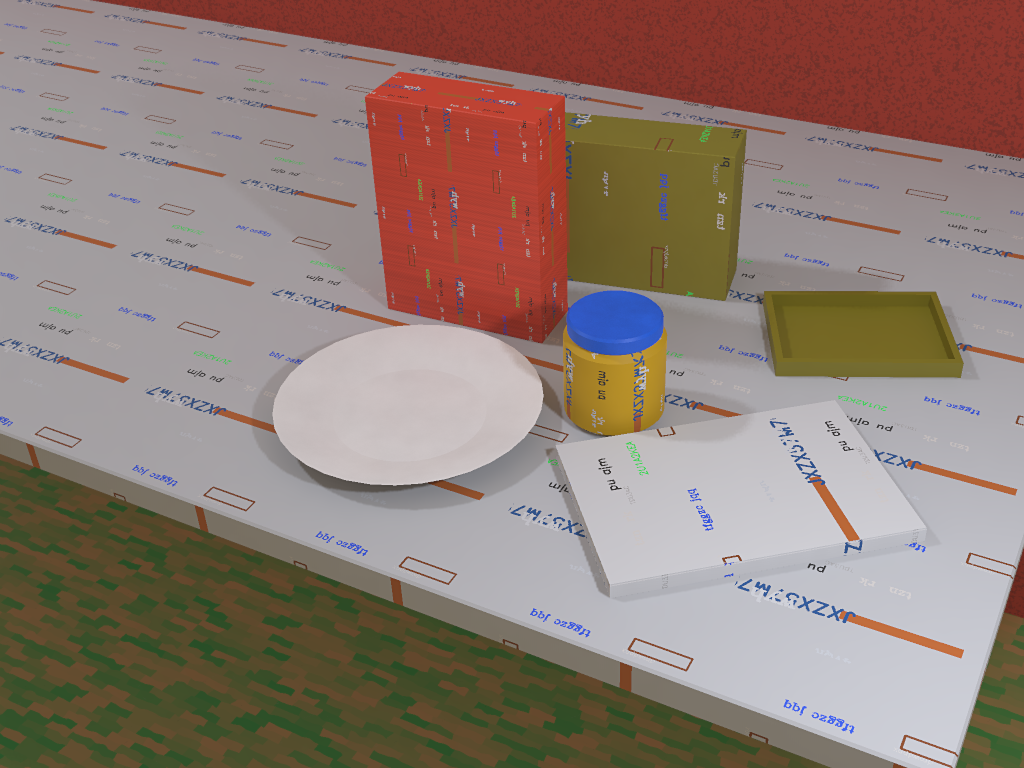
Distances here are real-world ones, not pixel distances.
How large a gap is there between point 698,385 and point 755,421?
0.081 metres

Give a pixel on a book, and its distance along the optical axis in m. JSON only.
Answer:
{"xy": [732, 497], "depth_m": 0.969}

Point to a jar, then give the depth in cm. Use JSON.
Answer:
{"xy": [614, 363], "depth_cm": 100.7}

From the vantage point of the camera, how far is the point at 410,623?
1.821 m

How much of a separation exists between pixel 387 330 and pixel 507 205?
164 mm

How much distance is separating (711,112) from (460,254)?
1.834 ft

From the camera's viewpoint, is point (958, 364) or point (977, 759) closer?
point (958, 364)

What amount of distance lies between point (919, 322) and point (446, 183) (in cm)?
45.2

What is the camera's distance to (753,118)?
5.114 ft

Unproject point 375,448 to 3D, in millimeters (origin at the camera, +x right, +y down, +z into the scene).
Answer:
(-112, 53, 1049)

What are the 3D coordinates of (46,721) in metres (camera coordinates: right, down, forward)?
(-0.621, 0.450, 1.700)

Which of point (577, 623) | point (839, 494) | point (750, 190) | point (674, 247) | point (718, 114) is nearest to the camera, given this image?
point (577, 623)

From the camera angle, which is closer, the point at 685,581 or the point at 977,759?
the point at 685,581

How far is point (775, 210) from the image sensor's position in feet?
4.478

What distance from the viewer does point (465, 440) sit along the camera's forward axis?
3.454 feet

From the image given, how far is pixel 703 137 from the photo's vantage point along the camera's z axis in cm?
116.8

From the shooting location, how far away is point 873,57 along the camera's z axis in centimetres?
146.4

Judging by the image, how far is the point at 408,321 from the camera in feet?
3.978

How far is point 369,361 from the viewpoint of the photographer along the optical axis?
114.2 centimetres
